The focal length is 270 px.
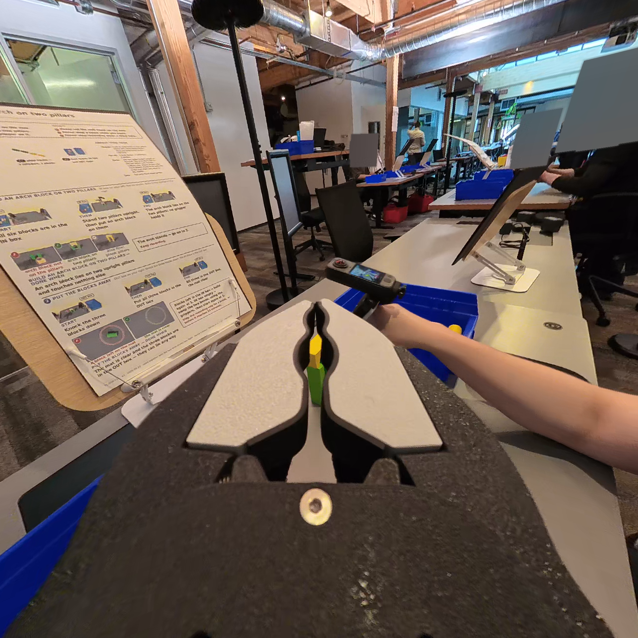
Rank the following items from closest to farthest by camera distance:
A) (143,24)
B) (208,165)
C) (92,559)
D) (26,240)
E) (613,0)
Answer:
(92,559), (26,240), (208,165), (143,24), (613,0)

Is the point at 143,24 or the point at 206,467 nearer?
the point at 206,467

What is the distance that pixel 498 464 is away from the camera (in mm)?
61

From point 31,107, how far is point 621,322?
8.902 feet

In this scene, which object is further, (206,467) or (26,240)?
(26,240)

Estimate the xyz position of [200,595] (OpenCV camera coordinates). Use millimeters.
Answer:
(-17, 41, 39)

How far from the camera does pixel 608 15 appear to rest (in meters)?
3.800

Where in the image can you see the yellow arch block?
(315, 348)

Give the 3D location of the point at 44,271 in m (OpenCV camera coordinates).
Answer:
(-0.355, -0.061, 0.347)

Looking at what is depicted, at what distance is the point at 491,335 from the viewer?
63.5 centimetres

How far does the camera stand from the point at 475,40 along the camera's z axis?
462.3 centimetres

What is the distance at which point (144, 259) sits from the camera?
429mm

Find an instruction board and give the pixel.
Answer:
(103, 241)

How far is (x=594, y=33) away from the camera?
14.230ft

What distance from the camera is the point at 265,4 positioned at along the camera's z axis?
10.347ft

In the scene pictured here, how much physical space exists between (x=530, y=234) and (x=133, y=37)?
4847 mm

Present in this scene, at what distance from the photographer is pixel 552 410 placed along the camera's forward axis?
0.367 m

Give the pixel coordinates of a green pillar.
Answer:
[316, 383]

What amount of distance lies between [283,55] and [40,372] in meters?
6.493

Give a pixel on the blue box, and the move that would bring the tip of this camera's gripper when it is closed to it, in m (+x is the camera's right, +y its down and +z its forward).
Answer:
[438, 307], offset (0.296, -0.020, 0.514)

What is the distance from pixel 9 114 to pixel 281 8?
462.9cm
